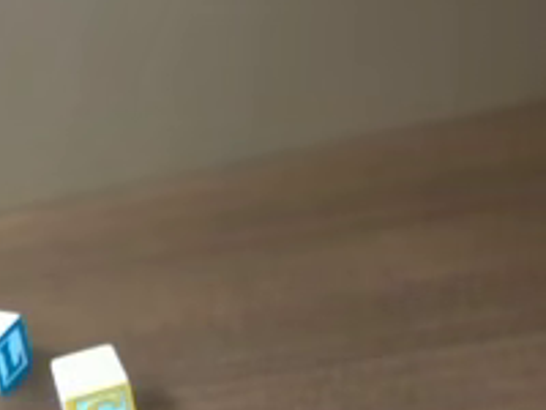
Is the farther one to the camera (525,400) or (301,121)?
(301,121)

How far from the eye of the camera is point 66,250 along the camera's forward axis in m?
0.548

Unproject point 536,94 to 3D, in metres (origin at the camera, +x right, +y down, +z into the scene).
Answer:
(0.174, -0.076, 0.689)

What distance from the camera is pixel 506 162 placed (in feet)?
1.977

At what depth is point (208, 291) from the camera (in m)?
0.491

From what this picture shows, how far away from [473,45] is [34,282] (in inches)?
13.49

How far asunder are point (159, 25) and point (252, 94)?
8.2 centimetres

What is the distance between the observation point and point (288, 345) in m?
0.441

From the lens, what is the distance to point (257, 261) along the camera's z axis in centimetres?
51.8

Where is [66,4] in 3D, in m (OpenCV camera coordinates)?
(-0.132, -0.130, 0.565)

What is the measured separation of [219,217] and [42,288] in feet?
0.405

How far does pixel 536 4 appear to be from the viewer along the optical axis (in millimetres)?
662

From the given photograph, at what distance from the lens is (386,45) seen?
642mm

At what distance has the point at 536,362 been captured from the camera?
41.9 centimetres

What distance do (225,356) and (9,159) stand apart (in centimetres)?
24.7

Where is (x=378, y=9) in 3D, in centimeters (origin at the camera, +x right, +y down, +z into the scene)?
(6.4, -12.9, 63.1)

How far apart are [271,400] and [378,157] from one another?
25.9 cm

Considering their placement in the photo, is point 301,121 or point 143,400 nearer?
point 143,400

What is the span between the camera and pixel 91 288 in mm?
503

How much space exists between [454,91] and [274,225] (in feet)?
0.625
